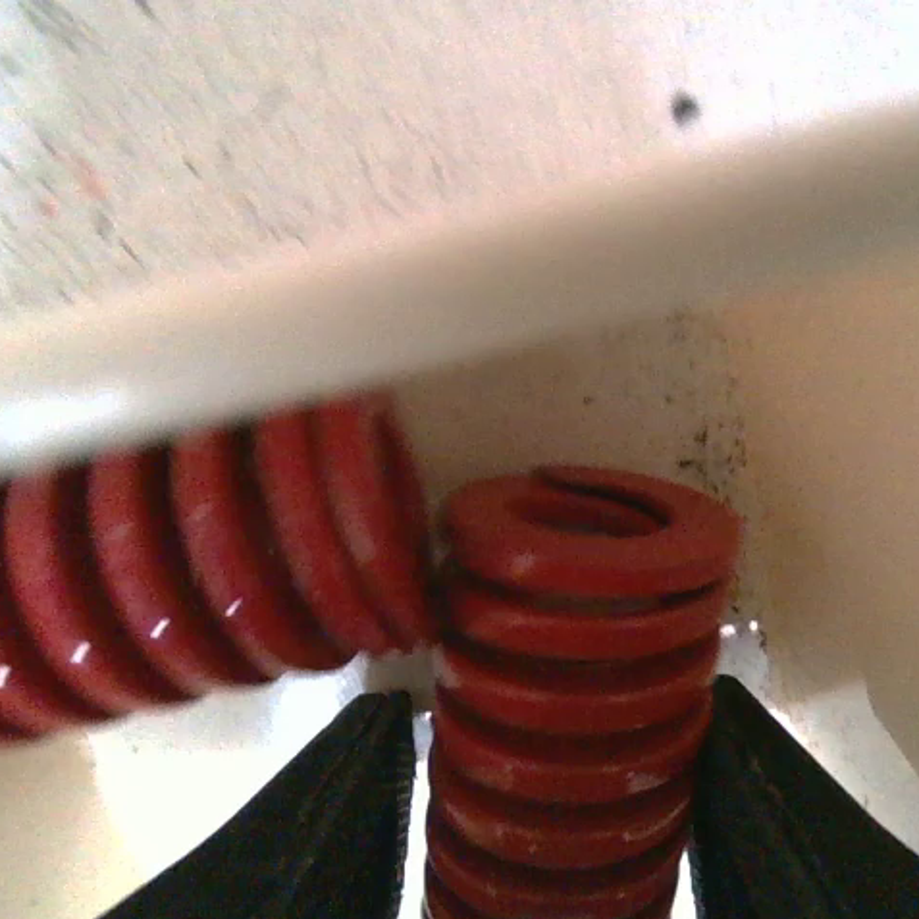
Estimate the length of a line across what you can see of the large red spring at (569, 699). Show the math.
Physical span ≈ 2.8 cm
Edges: (438, 691), (709, 708)
Span in the image = √((709 - 438)² + (708 - 691)²) = 272 px
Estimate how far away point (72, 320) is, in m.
0.083
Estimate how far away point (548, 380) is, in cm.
8.9
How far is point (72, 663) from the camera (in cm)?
6.4
